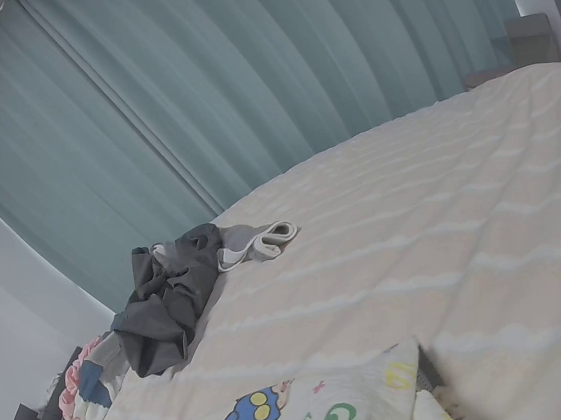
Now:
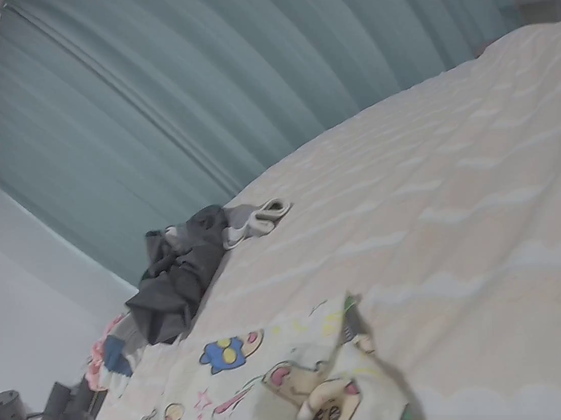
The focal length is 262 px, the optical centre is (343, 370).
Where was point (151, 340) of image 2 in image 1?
[141, 371]
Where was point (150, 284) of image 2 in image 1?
[142, 309]
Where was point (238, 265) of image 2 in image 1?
[241, 291]
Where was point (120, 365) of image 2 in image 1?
[98, 394]
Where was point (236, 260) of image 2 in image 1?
[236, 284]
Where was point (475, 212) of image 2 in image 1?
[530, 262]
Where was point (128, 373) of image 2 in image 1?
[106, 404]
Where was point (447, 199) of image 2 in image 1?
[496, 244]
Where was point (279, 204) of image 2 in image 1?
[284, 228]
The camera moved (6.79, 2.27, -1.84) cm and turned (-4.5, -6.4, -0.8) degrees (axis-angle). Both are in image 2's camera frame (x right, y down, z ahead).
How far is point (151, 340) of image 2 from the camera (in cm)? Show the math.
Match in image 1: (141, 371)
Lens distortion: too large to triangulate
Depth ≈ 41.2 cm
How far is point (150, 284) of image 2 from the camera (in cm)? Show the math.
Match in image 1: (142, 309)
Lens distortion: too large to triangulate
Depth ≈ 39.4 cm
